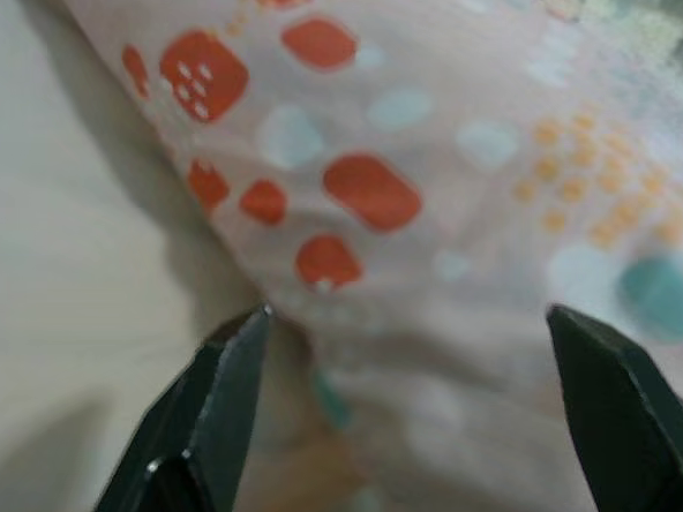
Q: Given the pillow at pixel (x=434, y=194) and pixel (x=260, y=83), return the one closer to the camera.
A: the pillow at pixel (x=434, y=194)
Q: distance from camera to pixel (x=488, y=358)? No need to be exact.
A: 0.14 meters
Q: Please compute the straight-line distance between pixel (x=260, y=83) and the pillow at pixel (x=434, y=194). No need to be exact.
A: 0.09 meters
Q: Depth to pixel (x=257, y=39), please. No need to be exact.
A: 0.20 meters
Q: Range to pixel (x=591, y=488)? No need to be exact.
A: 0.09 meters
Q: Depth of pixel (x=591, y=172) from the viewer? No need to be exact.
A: 0.15 meters
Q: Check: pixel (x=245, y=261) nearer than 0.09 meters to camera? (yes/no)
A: no
